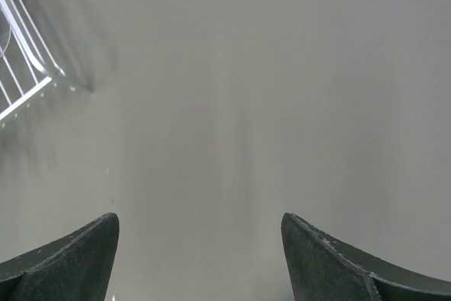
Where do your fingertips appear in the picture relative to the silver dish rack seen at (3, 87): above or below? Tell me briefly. In the picture, the fingertips are below the silver dish rack seen at (3, 87).
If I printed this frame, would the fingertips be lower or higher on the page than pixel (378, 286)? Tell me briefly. The fingertips are higher in the frame.
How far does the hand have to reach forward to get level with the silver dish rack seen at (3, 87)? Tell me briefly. The silver dish rack is 30.6 centimetres ahead.
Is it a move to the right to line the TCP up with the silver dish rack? no
